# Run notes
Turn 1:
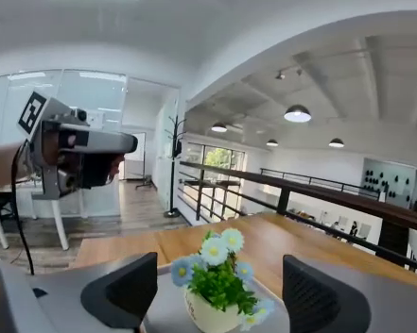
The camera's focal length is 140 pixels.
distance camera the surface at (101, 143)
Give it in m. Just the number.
0.154
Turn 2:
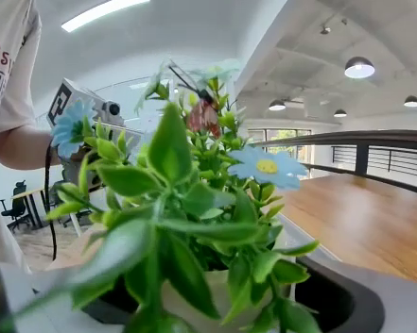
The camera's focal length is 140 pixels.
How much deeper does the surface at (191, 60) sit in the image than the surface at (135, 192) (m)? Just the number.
2.315
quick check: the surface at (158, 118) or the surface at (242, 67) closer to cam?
surface at (242, 67)
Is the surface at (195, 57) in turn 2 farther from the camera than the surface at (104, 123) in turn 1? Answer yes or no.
Yes.
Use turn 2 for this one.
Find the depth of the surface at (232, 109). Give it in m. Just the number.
2.488
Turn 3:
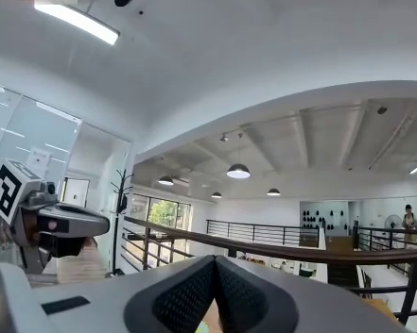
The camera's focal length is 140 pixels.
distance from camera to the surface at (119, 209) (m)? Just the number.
2.025
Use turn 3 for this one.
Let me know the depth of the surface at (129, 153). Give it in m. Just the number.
2.483
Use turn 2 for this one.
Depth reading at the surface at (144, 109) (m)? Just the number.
2.489
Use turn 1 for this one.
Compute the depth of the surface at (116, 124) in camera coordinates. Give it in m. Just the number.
2.150
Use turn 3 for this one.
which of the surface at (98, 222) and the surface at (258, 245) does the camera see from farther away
surface at (258, 245)
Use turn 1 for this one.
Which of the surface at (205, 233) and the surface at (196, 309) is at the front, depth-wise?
surface at (196, 309)
